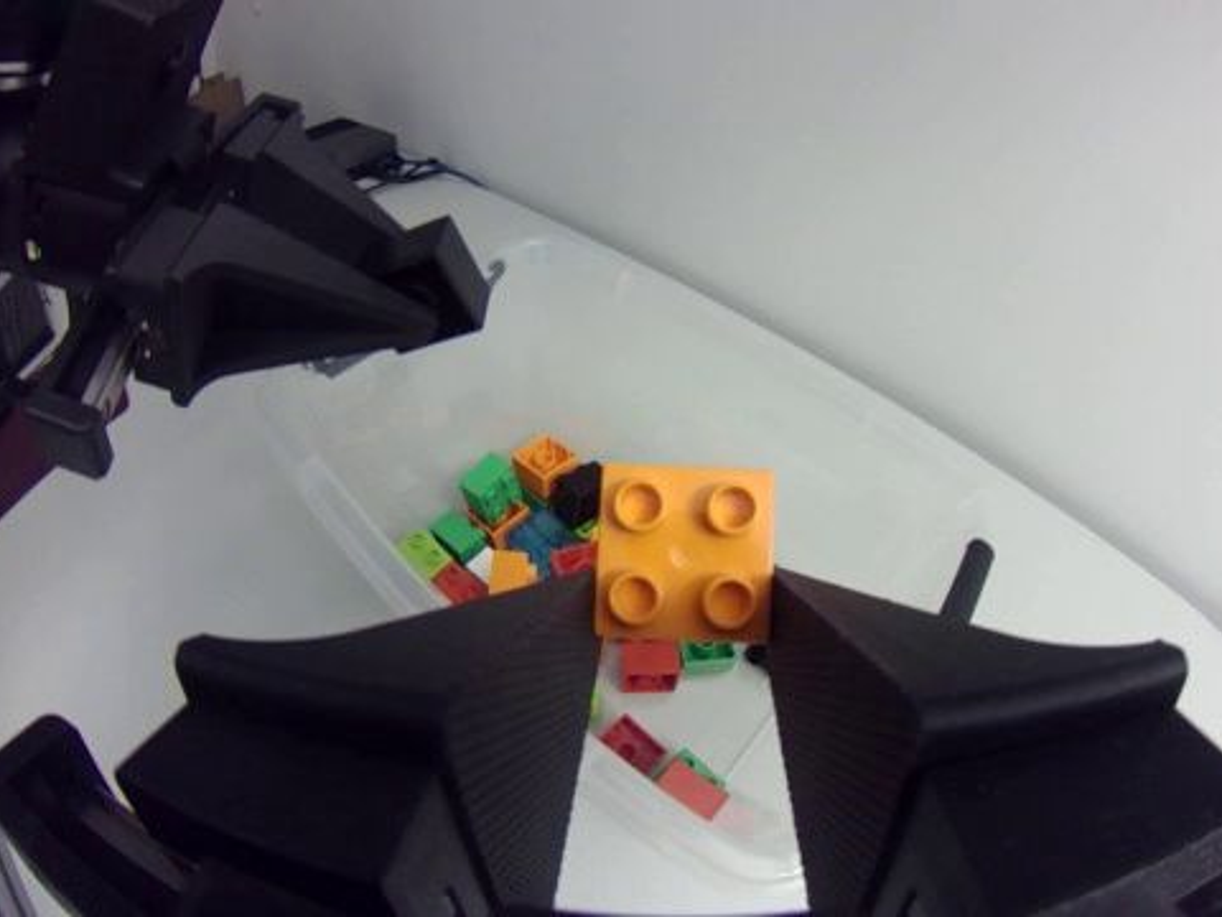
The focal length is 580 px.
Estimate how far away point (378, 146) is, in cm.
74.7
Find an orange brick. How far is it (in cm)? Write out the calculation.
Location: (683, 546)
Opposite edges: (596, 551), (771, 556)
Size in pixels = sqrt((771 - 596)^2 + (556 - 551)^2) = 175 px
Real size: about 2.9 cm
Depth = focal length * real size / size in pixels = 580 * 2.9 / 175 = 9.6 cm
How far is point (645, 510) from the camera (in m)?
0.096
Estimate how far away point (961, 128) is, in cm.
37.8
